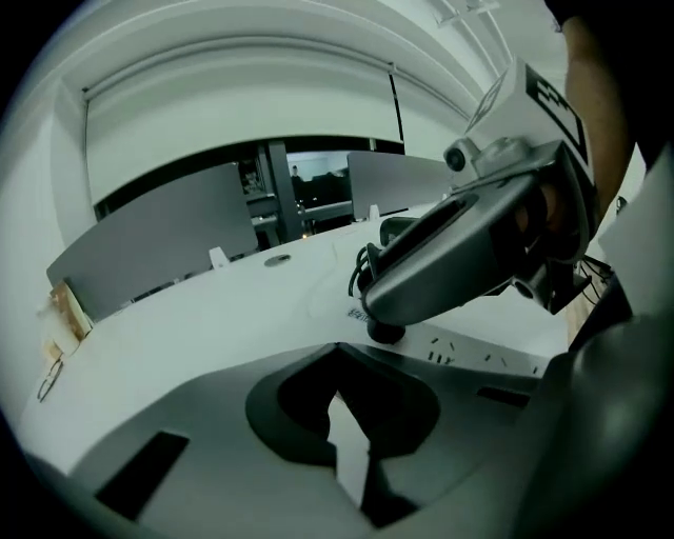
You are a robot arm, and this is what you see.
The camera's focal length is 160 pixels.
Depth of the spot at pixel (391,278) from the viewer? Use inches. 2.6 in
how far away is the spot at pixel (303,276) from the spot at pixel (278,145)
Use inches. 26.3 in
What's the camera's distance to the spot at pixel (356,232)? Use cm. 47.7 cm
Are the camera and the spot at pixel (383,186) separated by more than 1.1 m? No
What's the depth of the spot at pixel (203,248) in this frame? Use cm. 34.2 cm
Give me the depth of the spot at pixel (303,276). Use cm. 28.6 cm
